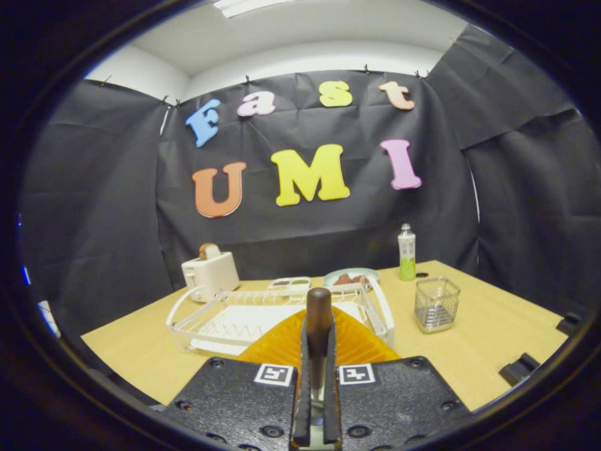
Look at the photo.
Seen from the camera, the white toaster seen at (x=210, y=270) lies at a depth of 579 millimetres.
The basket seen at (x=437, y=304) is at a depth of 275 millimetres.
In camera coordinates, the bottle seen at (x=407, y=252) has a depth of 576 millimetres.
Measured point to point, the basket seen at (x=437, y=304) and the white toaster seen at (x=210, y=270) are 612 millimetres apart.
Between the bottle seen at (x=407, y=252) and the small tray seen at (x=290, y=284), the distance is 429 millimetres.
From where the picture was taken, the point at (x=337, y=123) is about 884 millimetres away.
